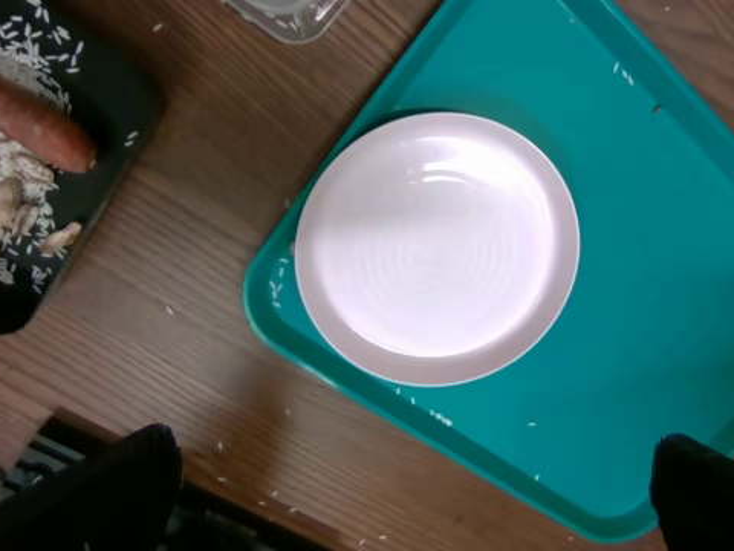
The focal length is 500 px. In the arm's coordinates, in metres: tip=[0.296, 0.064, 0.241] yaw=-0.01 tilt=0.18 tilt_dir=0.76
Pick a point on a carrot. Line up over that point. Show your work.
Carrot: at (26, 120)
Spot straight below the gripper: (369, 207)
Offset right in the image: about -0.180 m
Offset up in the image: about 0.055 m
Image right, in the arm's axes = (cos(yaw), sin(yaw)) = (cos(-0.01), sin(-0.01)) = (1.000, -0.010)
Image up, in the arm's axes = (-sin(yaw), cos(yaw)) = (0.010, 1.000)
Move = offset right * image right + offset up * image up = -0.180 * (1.000, -0.010) + 0.055 * (0.010, 1.000) = (-0.179, 0.057) m
Goal = tip + move = (0.296, 0.064) + (-0.179, 0.057) = (0.117, 0.121) m
Distance to move = sqrt((-0.179)^2 + 0.057^2) = 0.188 m
Lined up already (within 0.02 m)? 0.188 >= 0.02, so no
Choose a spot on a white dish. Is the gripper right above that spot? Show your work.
White dish: at (438, 247)
Spot straight below the gripper: (369, 207)
Offset right in the image: about 0.045 m
Offset up in the image: about -0.029 m
Image right, in the arm's axes = (cos(yaw), sin(yaw)) = (cos(-0.01), sin(-0.01)) = (1.000, -0.010)
Image up, in the arm's axes = (-sin(yaw), cos(yaw)) = (0.010, 1.000)
Move = offset right * image right + offset up * image up = 0.045 * (1.000, -0.010) + (-0.029) * (0.010, 1.000) = (0.045, -0.029) m
Goal = tip + move = (0.296, 0.064) + (0.045, -0.029) = (0.341, 0.035) m
Distance to move = sqrt(0.045^2 + (-0.029)^2) = 0.054 m
Lined up (within 0.02 m)? 0.054 >= 0.02, so no
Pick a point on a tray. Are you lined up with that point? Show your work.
Tray: at (713, 319)
Spot straight below the gripper: (369, 207)
Offset right in the image: about 0.267 m
Offset up in the image: about -0.092 m
Image right, in the arm's axes = (cos(yaw), sin(yaw)) = (cos(-0.01), sin(-0.01)) = (1.000, -0.010)
Image up, in the arm's axes = (-sin(yaw), cos(yaw)) = (0.010, 1.000)
Move = offset right * image right + offset up * image up = 0.267 * (1.000, -0.010) + (-0.092) * (0.010, 1.000) = (0.266, -0.095) m
Goal = tip + move = (0.296, 0.064) + (0.266, -0.095) = (0.562, -0.031) m
Distance to move = sqrt(0.266^2 + (-0.095)^2) = 0.282 m
Lined up (within 0.02 m)? 0.282 >= 0.02, so no
